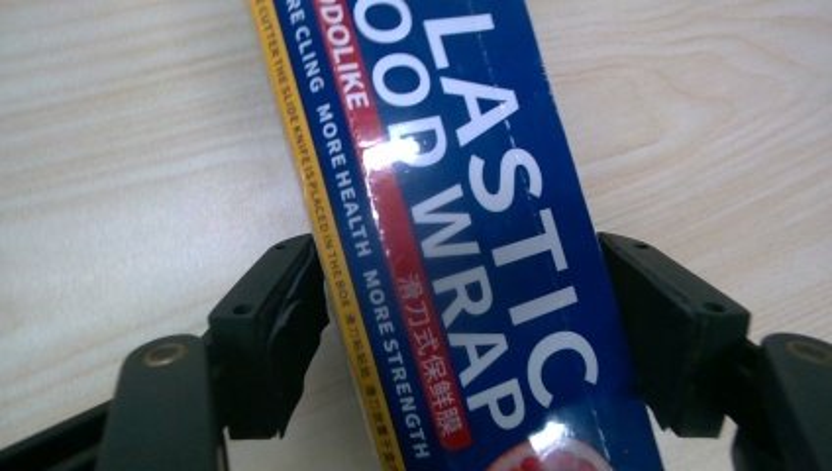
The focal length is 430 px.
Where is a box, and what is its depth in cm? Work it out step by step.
Location: (469, 283)
Edges: (327, 271), (582, 198)
Apparent size = sqrt((582 - 327)^2 + (271 - 198)^2) = 265 px
Physical size ≈ 4.2 cm
Depth = focal length * physical size / apparent size = 430 * 4.2 / 265 = 6.8 cm
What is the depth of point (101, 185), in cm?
11.4
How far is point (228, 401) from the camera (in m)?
0.068
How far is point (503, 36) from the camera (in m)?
0.070
